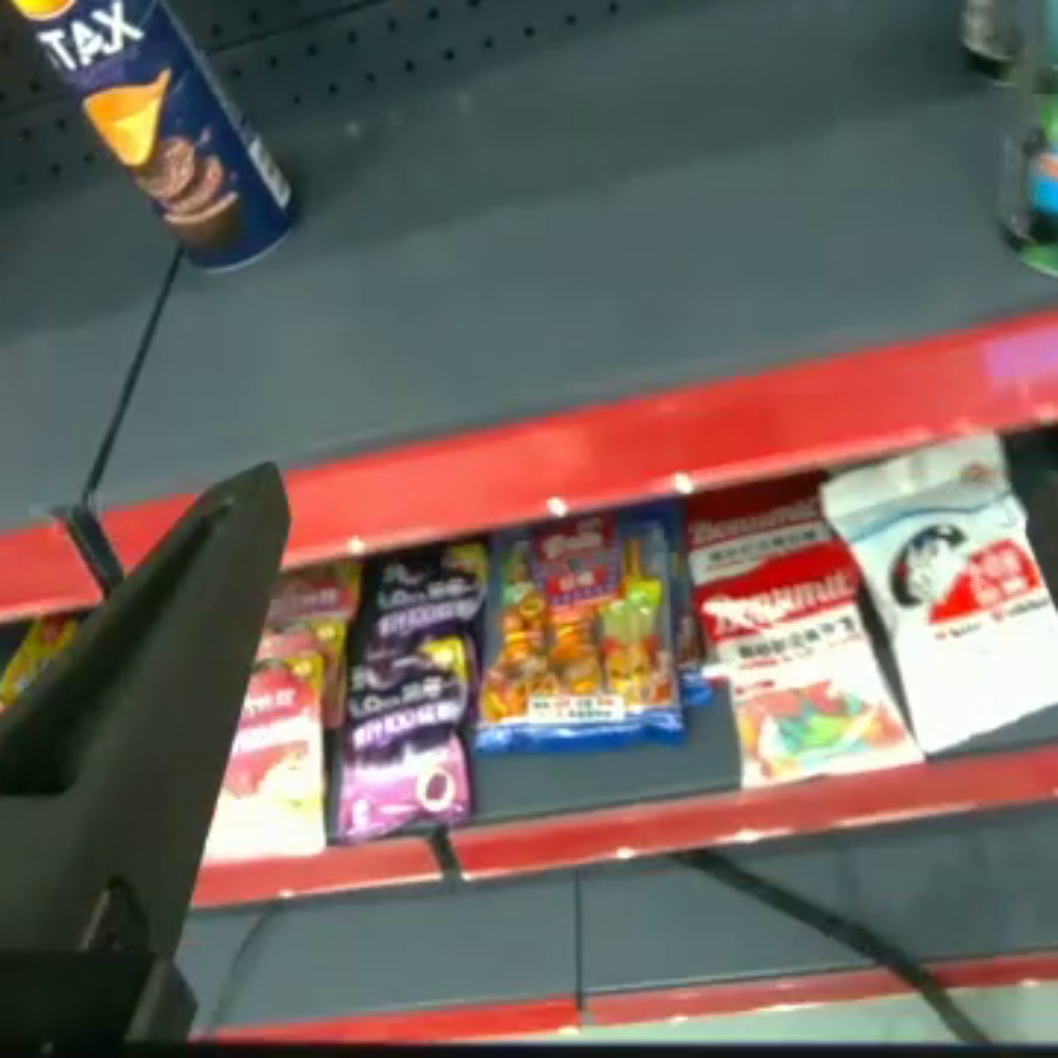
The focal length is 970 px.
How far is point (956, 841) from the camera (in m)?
1.018
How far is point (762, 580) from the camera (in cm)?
74.9
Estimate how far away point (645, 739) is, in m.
0.737
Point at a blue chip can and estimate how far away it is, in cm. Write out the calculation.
Location: (177, 136)
Edges: (109, 146), (209, 78)
Size in the image = √((209 − 109)² + (146 − 78)²) = 121 px
Physical size ≈ 5.8 cm
Depth = focal length × physical size ÷ size in the image = 970 × 5.8 ÷ 121 = 46.5 cm
